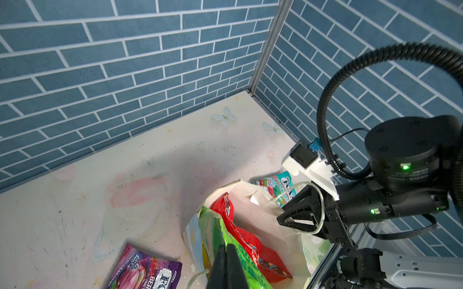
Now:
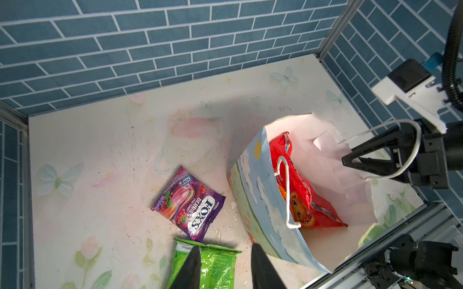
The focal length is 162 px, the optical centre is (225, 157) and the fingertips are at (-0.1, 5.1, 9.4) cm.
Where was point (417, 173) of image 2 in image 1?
[329, 235]
